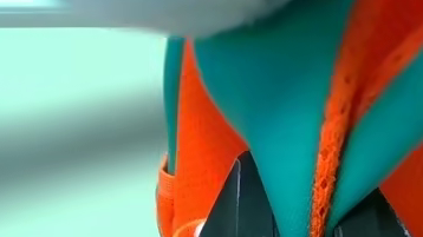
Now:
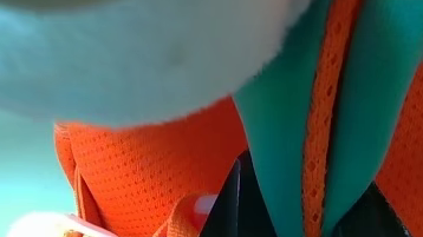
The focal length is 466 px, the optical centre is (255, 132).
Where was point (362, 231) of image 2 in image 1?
on the gripper
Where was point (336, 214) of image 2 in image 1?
on the gripper
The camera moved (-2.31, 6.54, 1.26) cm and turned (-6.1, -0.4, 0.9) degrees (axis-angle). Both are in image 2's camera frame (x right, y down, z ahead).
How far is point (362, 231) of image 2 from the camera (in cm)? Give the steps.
Match in image 1: it moves with the camera, so can't triangulate
Depth ≈ 8.6 cm
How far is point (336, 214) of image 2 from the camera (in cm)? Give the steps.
Match in image 1: it moves with the camera, so can't triangulate
Depth ≈ 8.6 cm
